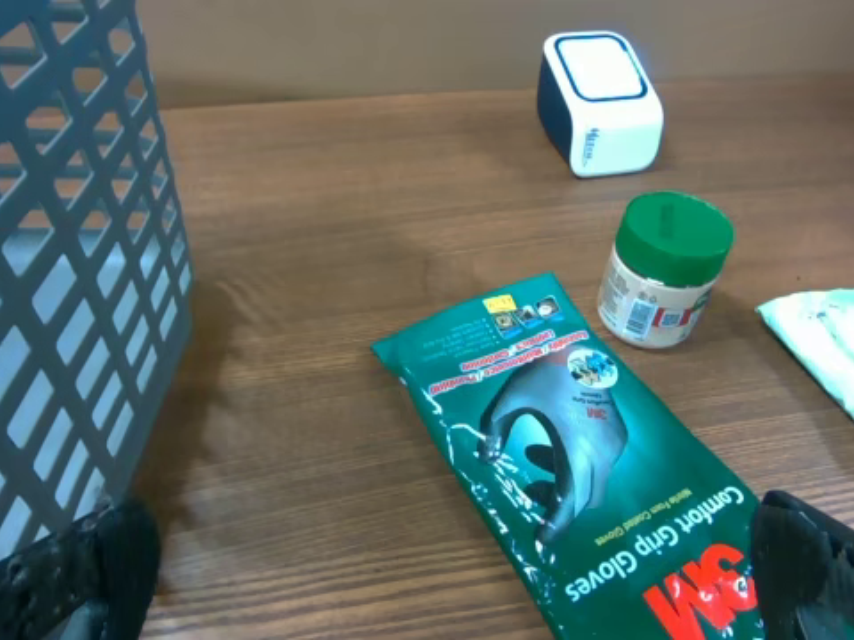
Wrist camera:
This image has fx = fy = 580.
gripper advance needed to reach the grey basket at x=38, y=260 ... 0.111 m.
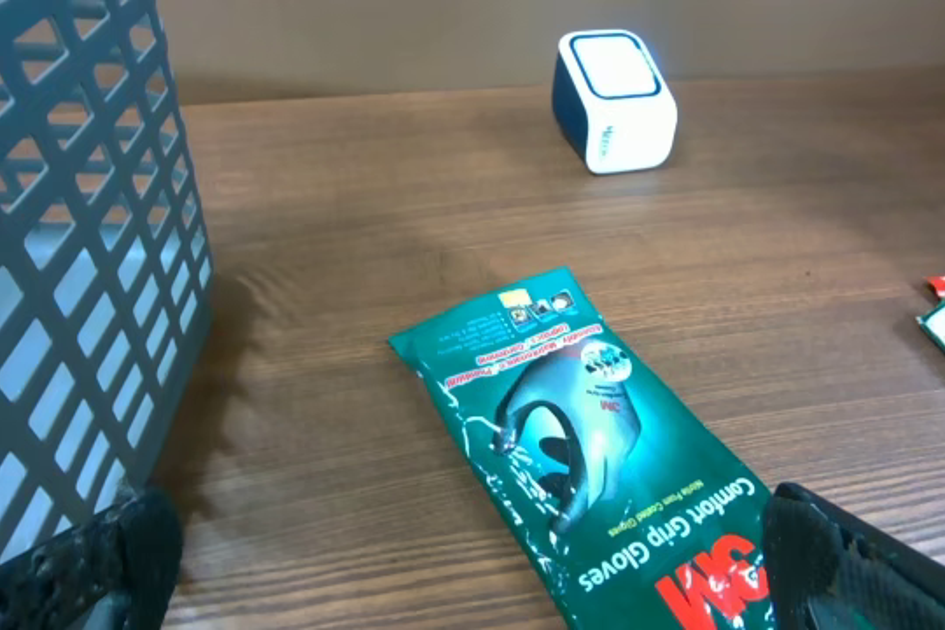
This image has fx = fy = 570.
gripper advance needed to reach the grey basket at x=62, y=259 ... 0.111 m.
